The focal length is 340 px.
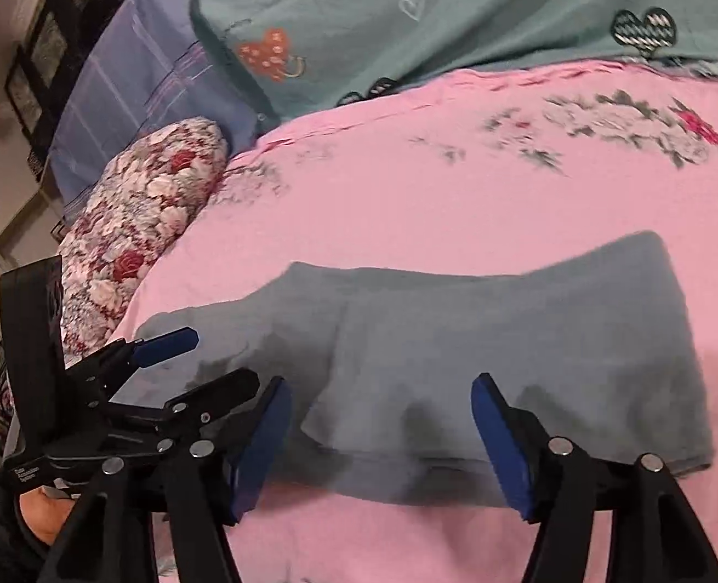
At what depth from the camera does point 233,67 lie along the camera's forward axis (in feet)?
2.08

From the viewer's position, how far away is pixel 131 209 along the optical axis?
0.59 meters

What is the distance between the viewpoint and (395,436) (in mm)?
169

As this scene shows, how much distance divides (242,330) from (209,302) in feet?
0.38

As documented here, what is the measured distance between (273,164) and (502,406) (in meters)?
0.64

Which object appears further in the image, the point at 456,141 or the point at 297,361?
the point at 456,141

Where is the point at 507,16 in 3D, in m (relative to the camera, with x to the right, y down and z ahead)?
(0.238, -0.468, 0.385)

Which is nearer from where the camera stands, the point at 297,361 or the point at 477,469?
the point at 477,469

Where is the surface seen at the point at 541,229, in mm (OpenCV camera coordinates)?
(139, -48, 228)

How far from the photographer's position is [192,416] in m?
0.14

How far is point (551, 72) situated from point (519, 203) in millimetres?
342

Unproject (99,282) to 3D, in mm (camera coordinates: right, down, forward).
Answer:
(-489, -18, 495)

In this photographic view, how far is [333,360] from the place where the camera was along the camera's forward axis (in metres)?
0.23

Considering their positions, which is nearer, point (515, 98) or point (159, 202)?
point (515, 98)

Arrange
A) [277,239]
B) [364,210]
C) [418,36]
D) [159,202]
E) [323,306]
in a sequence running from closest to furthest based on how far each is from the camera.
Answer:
[323,306], [364,210], [277,239], [418,36], [159,202]

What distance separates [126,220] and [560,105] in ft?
2.59

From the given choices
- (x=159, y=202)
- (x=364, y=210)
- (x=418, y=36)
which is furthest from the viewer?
(x=159, y=202)

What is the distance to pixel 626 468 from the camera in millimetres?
57

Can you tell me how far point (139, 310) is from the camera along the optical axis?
0.49m

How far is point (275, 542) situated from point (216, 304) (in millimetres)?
274

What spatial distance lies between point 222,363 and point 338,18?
0.62 metres

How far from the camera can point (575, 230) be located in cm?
21.2

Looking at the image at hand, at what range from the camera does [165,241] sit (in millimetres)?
618
